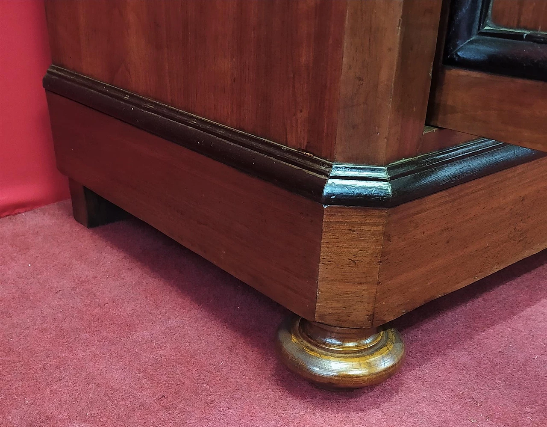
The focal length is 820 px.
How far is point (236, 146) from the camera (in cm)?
71.0
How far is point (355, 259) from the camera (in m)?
0.66
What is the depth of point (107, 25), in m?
0.85
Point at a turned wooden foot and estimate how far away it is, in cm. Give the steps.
Location: (338, 354)
Opposite edges: (277, 345), (402, 361)
Size in pixels = √((402 − 277)² + (361 − 345)²) = 126 px
Physical size ≈ 11.0 cm
Depth = focal length × physical size / size in pixels = 820 × 11.0 / 126 = 71.6 cm
